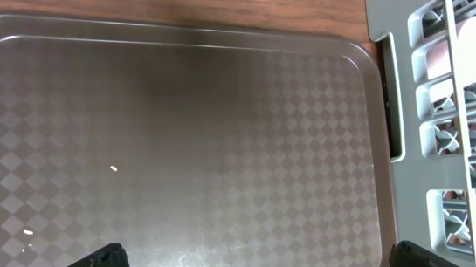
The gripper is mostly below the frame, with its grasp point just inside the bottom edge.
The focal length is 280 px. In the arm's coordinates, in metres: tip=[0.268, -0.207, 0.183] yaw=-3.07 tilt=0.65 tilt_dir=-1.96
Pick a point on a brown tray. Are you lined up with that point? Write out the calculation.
Brown tray: pixel (231, 117)
Going straight down, the gripper lands at: (193, 213)
Offset right in the image ≈ 0.035 m
Offset up in the image ≈ 0.098 m
Image right, in the arm's axes = (cos(yaw), sin(yaw)) = (cos(-3.07), sin(-3.07)) = (-0.997, -0.072)
Image up, in the arm's axes = (-sin(yaw), cos(yaw)) = (0.072, -0.997)
Move = offset right · image right + offset up · image up = 0.035 · (-0.997, -0.072) + 0.098 · (0.072, -0.997) = (-0.028, -0.100) m
Target = tip + move = (0.268, -0.207) + (-0.028, -0.100) = (0.240, -0.307) m
Distance to move = √((-0.028)² + (-0.100)²) = 0.104 m
Lined up (within 0.02 m)? 0.104 ≥ 0.02, so no
